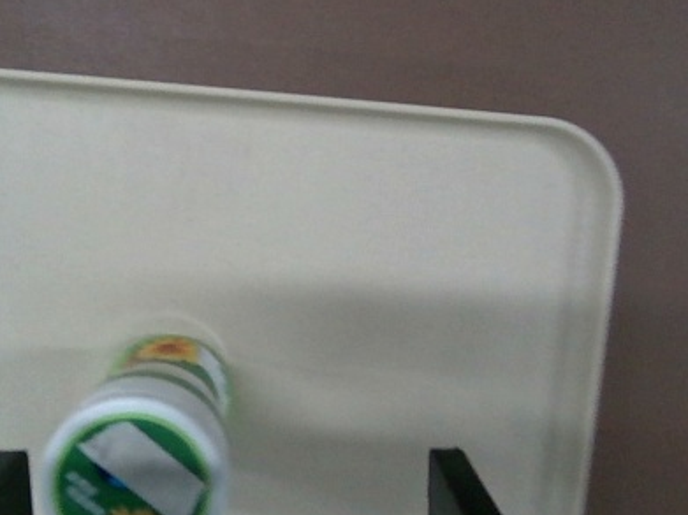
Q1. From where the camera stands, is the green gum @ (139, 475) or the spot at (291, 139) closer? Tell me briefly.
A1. The green gum @ (139, 475) is nearer.

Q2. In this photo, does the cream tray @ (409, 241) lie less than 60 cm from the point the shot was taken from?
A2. Yes

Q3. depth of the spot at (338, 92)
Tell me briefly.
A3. Roughly 27.2 cm.

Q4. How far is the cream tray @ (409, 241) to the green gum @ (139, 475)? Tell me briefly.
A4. I'd say 14.6 cm.

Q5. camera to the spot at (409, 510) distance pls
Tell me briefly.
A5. Approximately 29.6 cm.

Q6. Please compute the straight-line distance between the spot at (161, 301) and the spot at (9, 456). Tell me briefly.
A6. approx 14.6 cm

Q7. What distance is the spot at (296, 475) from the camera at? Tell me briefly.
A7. It's roughly 28.8 cm from the lens.

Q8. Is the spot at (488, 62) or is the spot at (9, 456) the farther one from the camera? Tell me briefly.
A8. It would be the spot at (488, 62).

